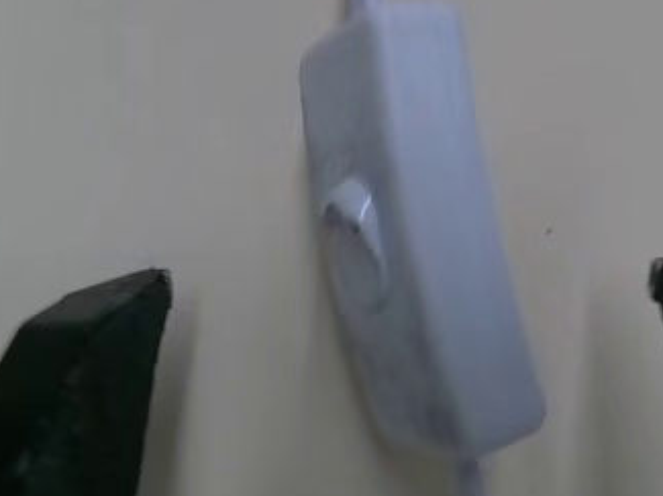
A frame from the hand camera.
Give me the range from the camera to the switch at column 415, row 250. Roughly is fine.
about 10 cm
